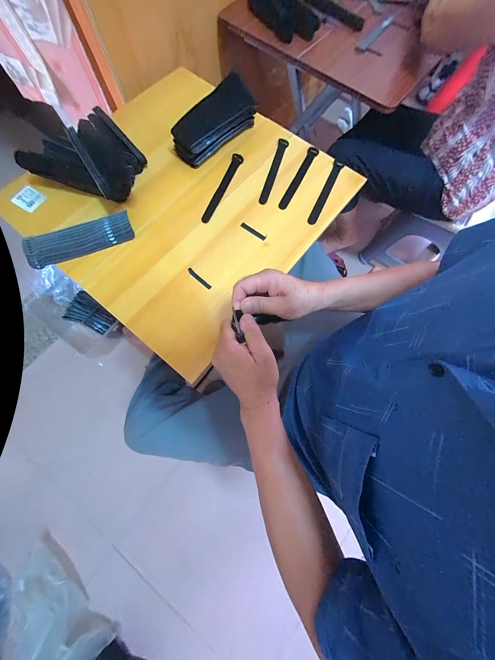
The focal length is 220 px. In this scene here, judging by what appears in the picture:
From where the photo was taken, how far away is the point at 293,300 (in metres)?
0.285

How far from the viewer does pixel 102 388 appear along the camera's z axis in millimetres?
850

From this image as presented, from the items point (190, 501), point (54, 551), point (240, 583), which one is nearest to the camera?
point (54, 551)

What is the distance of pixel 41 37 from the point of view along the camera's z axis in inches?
18.82

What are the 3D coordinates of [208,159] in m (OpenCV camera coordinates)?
(-0.090, -0.391, 0.498)

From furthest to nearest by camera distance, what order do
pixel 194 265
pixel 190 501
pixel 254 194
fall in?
pixel 190 501 → pixel 254 194 → pixel 194 265

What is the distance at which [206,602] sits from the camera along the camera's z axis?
701mm

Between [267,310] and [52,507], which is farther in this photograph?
[52,507]

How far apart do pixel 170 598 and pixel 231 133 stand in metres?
1.342

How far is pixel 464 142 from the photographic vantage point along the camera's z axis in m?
0.531

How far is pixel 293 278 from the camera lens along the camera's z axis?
0.293 meters

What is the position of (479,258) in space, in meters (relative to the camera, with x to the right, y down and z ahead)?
(0.246, -0.076, 0.230)

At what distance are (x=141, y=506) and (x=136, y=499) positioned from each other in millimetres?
32

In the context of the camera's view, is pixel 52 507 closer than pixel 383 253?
Yes

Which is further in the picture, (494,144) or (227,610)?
(227,610)

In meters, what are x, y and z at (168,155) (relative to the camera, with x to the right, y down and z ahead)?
(-0.184, -0.409, 0.507)

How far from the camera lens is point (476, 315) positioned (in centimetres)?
17.9

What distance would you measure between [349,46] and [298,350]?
2.767 feet

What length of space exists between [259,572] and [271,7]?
1.799m

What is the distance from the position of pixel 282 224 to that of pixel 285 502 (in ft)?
1.555

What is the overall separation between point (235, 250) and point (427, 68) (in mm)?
710

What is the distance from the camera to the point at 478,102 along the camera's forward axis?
1.658ft

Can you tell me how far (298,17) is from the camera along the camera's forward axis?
609mm
